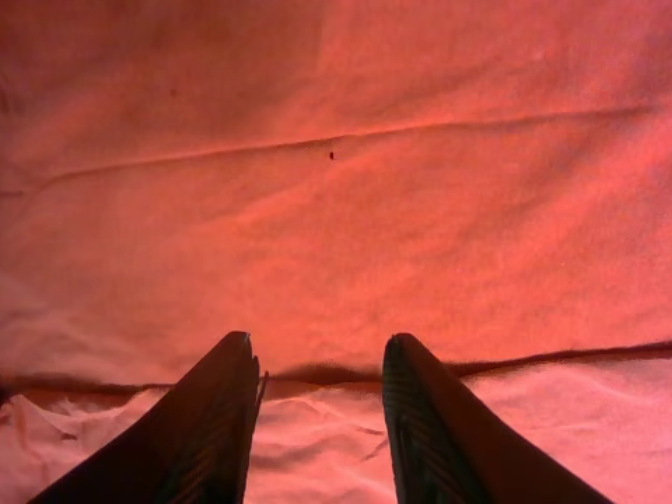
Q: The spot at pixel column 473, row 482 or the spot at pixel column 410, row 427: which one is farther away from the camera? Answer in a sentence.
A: Of the two, the spot at pixel column 473, row 482 and the spot at pixel column 410, row 427, the farther is the spot at pixel column 410, row 427.
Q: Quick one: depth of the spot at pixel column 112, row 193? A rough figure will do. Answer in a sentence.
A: The z-distance from the camera to the spot at pixel column 112, row 193 is 22 centimetres.
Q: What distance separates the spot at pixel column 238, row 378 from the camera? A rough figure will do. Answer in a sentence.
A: As far as I can tell, the spot at pixel column 238, row 378 is 9 centimetres from the camera.
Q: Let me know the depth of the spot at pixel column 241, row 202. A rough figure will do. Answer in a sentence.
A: The camera's distance to the spot at pixel column 241, row 202 comes out to 20 centimetres.
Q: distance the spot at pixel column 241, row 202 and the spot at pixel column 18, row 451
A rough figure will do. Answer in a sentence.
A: As the crow flies, the spot at pixel column 241, row 202 to the spot at pixel column 18, row 451 is 26 centimetres.
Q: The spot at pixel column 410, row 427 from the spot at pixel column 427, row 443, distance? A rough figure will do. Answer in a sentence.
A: Between the spot at pixel column 410, row 427 and the spot at pixel column 427, row 443, the distance is 1 centimetre.
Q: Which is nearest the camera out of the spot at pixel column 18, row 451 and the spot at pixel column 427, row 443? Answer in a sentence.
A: Looking at the spot at pixel column 18, row 451 and the spot at pixel column 427, row 443, what sits nearer the lens is the spot at pixel column 427, row 443.
